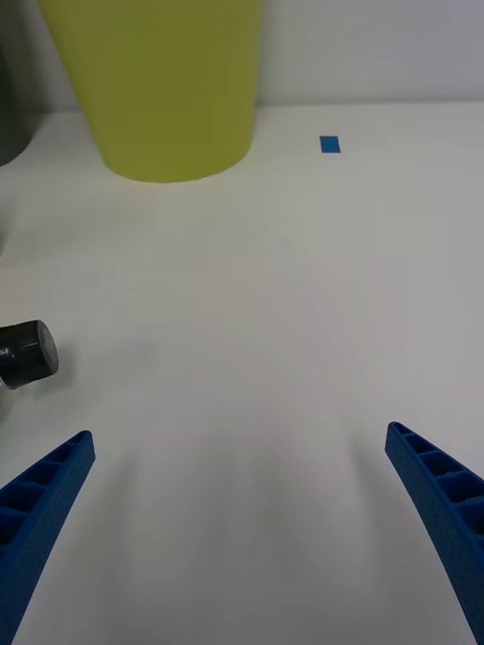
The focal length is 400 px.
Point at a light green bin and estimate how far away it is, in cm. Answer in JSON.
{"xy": [160, 91], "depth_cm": 30.4}
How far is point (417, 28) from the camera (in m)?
0.421
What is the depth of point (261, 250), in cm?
31.4
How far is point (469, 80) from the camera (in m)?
0.458
